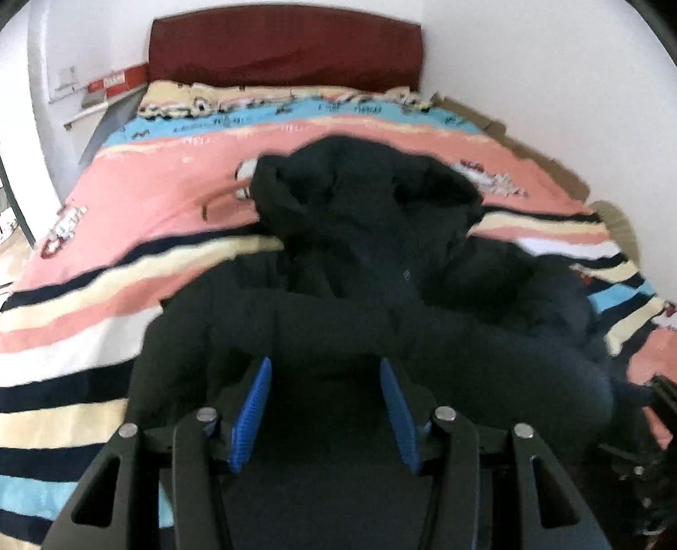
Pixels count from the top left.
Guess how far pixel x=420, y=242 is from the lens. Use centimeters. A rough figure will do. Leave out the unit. 31
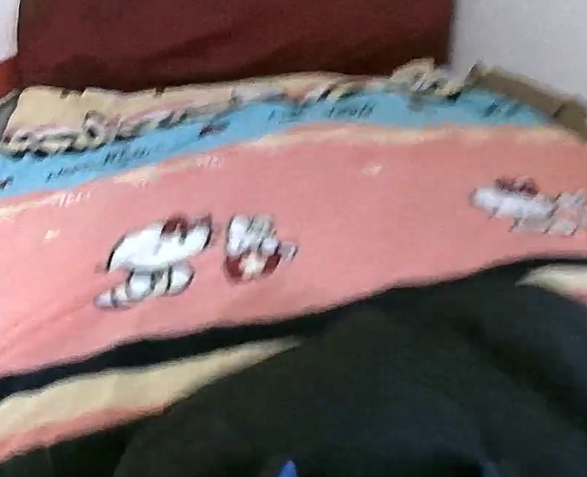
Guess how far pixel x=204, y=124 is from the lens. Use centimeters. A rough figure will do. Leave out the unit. 104
